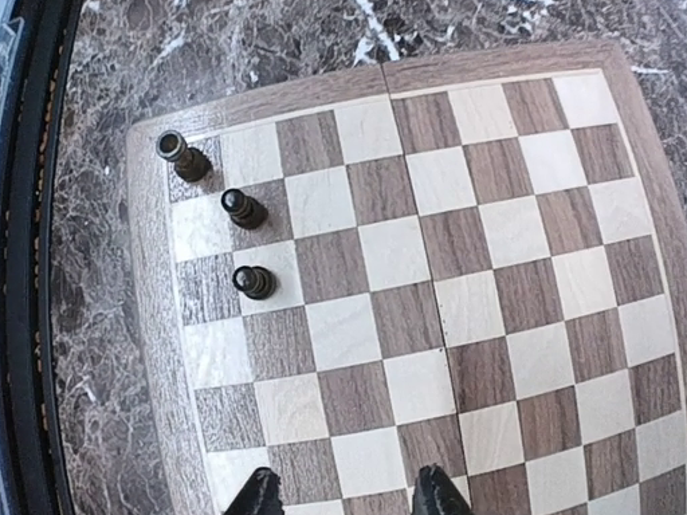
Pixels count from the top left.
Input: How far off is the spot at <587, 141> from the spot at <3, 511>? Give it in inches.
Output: 16.4 in.
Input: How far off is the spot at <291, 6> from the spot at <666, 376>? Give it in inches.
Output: 11.9 in.
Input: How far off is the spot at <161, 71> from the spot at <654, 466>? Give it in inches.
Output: 14.2 in.
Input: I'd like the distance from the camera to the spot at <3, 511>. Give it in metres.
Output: 0.214 m.
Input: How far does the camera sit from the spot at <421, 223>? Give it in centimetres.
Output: 20.9 cm.
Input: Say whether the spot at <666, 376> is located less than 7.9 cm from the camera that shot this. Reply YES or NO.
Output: NO.
